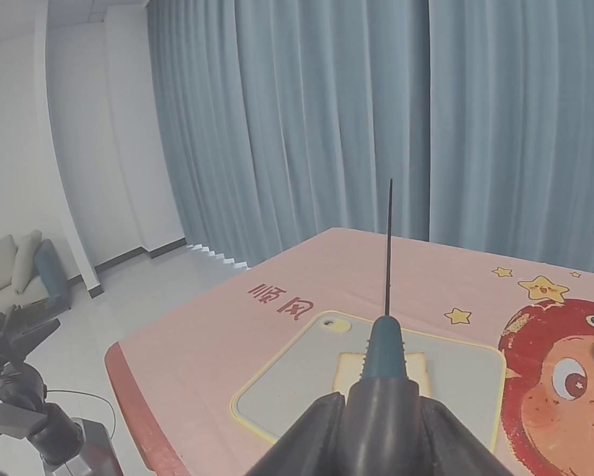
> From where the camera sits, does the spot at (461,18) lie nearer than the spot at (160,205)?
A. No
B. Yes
B. Yes
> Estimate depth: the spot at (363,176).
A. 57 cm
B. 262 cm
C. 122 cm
C. 122 cm
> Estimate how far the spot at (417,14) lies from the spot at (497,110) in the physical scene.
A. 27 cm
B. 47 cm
B. 47 cm
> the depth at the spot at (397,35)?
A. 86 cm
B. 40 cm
A. 86 cm
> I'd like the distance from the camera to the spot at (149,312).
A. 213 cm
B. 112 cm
A. 213 cm
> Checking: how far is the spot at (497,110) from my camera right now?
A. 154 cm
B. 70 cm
B. 70 cm
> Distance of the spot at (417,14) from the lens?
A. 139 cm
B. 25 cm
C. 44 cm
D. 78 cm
D. 78 cm
